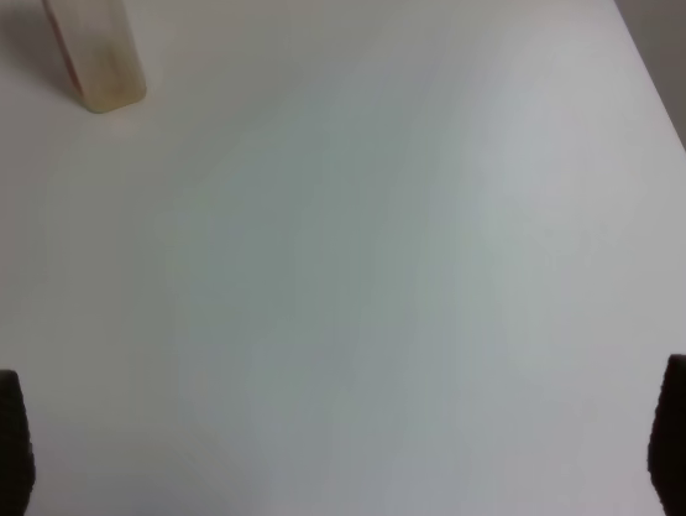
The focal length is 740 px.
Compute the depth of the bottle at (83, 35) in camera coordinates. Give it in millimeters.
roughly 438 mm
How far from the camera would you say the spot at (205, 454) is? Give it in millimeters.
roughly 367 mm
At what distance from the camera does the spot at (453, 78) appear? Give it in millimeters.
roughly 539 mm
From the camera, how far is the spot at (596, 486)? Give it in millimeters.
roughly 370 mm
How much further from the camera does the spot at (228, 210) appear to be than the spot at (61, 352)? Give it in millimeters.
roughly 62 mm
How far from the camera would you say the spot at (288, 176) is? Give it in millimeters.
roughly 475 mm
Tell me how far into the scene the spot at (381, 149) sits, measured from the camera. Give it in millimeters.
roughly 494 mm
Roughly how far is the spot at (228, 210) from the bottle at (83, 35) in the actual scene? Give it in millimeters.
roughly 133 mm
